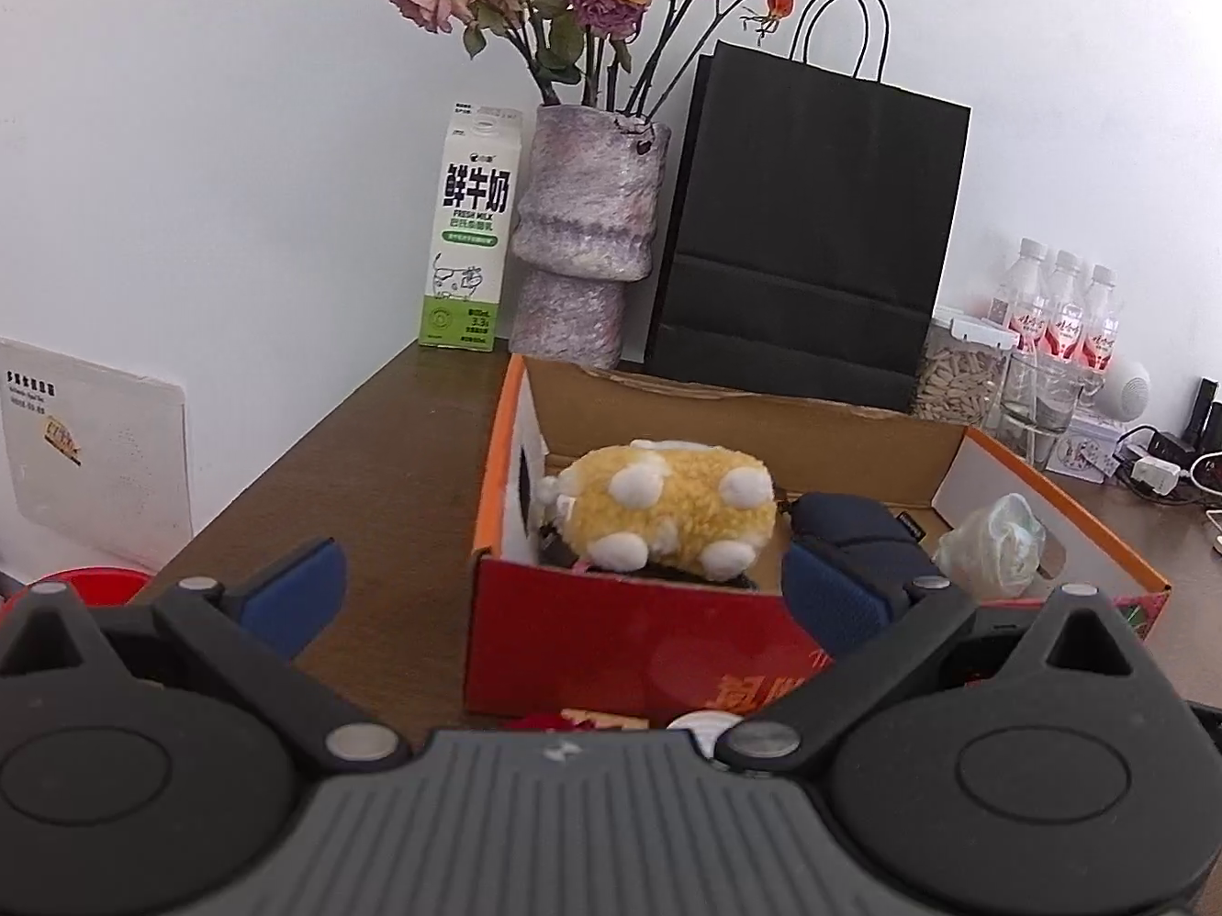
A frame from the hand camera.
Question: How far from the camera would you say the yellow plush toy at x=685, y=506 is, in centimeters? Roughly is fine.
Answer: 29

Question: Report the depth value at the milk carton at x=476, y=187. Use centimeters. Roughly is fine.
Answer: 61

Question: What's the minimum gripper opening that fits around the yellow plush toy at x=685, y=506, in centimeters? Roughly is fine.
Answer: 5

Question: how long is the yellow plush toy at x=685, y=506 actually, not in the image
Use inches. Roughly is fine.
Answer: 4

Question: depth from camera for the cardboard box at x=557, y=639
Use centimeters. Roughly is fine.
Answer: 21

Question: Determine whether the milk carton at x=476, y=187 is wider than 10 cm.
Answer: no

